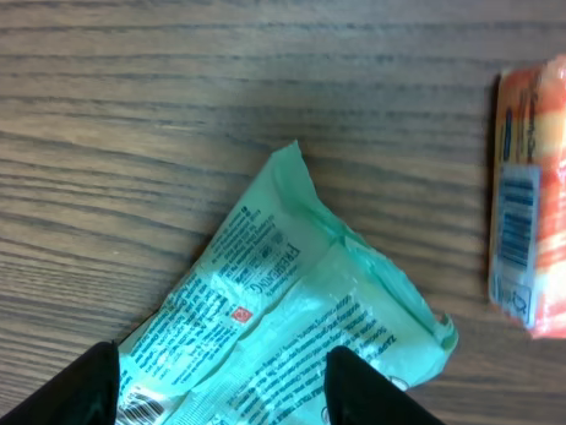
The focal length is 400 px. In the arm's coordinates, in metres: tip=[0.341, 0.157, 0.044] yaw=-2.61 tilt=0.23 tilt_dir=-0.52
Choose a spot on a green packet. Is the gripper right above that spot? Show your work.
Green packet: pixel (290, 292)
Spot straight below the gripper: (236, 312)
Error right in the picture ~ 0.015 m
Error up in the picture ~ 0.008 m
Picture right, in the arm's axes = (cos(yaw), sin(yaw)) = (cos(-2.61), sin(-2.61)) = (-0.862, -0.507)
Picture up, in the arm's axes = (-sin(yaw), cos(yaw)) = (0.507, -0.862)
Move = error right * picture right + error up * picture up = 0.015 * (-0.862, -0.507) + 0.008 * (0.507, -0.862) = (-0.009, -0.015) m
Goal = tip + move = (0.341, 0.157) + (-0.009, -0.015) = (0.332, 0.142) m
Length of the move = sqrt((-0.009)**2 + (-0.015)**2) = 0.017 m
Lined up (within 0.02 m)? 0.017 < 0.02, so yes
